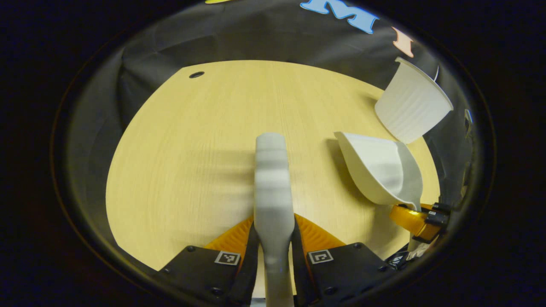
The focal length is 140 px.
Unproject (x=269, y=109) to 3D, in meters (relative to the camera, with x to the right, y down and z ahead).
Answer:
(-0.006, -0.120, 0.295)

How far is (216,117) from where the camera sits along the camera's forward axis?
0.883 ft

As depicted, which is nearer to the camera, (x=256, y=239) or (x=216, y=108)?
(x=256, y=239)

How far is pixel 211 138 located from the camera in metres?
0.241

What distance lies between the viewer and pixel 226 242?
0.287 ft

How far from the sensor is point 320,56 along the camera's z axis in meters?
0.436

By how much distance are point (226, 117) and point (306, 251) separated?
28.8cm

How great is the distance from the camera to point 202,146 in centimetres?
23.2

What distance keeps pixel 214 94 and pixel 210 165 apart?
0.774ft

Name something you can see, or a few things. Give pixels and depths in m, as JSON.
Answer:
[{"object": "wooden desktop", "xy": [188, 162], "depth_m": 0.213}]

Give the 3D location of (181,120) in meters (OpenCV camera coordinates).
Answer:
(-0.214, -0.093, 0.258)

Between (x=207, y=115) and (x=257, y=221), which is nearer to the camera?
(x=257, y=221)

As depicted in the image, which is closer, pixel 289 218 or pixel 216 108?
pixel 289 218

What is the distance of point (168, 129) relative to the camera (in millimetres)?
243

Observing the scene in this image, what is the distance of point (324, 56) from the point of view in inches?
17.09

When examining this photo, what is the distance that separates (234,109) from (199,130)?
96mm

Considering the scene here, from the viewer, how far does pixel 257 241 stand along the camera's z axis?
97 mm

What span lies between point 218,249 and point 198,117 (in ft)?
0.954
